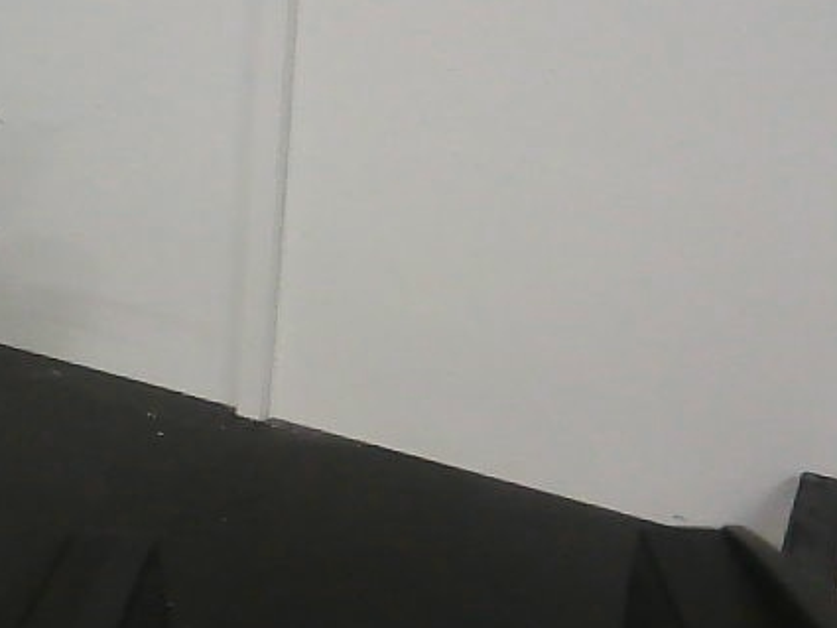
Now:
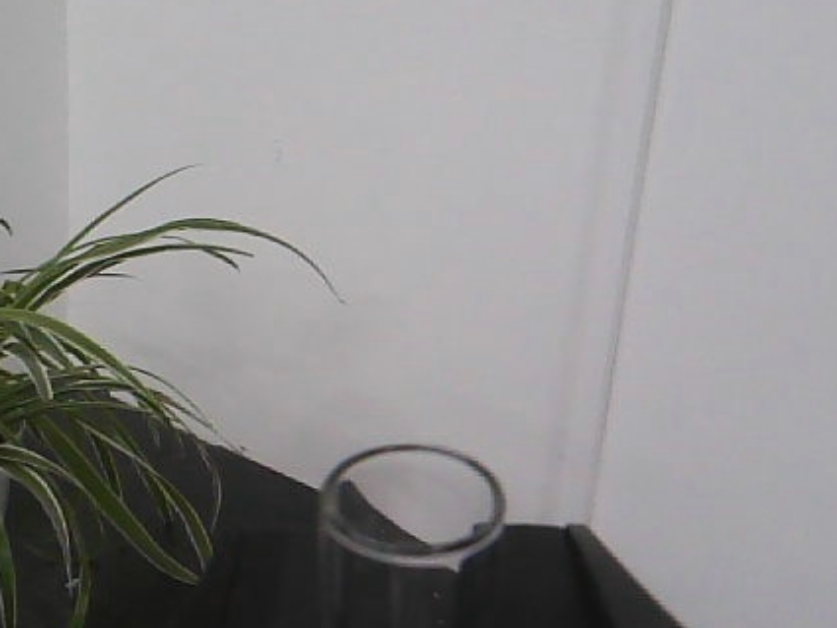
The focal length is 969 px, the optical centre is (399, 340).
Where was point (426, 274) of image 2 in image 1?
[90, 94]
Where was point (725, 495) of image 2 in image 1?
[392, 278]
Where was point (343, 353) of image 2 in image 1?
[10, 190]
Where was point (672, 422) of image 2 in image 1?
[341, 216]
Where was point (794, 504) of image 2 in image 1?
[450, 277]
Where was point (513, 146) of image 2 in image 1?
out of view
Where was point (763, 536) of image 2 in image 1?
[426, 311]
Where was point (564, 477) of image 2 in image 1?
[247, 286]
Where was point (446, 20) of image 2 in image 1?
out of view
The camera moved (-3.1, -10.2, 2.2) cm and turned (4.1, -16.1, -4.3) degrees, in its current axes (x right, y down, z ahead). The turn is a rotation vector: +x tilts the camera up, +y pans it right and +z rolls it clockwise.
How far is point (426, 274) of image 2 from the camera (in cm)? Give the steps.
Match in image 1: (90, 94)
Lens distortion: small
Corrected for the turn = (90, 94) rotated by (-4.1, 16.1, 4.3) degrees = (390, 165)
Shift in y = 165 - 274 = -109 px
Pixels from centre = 165 - 340 = -175 px
Depth = (focal length * move down - pixels from centre * move ahead) / shift = (969 * (-10.2) - (-175) * 2.2) / (-109) = (-9883.8 - (-385)) / (-109) = -9498.8 / (-109) = 87.1 cm
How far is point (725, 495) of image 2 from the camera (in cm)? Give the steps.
Match in image 1: (392, 278)
Lens distortion: small
Corrected for the turn = (392, 278) rotated by (-4.1, 16.1, 4.3) degrees = (673, 357)
Shift in y = 357 - 495 = -138 px
Pixels from centre = 357 - 340 = 17 px
Depth = (focal length * move down - pixels from centre * move ahead) / shift = (969 * (-10.2) - 17 * 2.2) / (-138) = (-9883.8 - 37.4) / (-138) = -9921.2 / (-138) = 71.9 cm
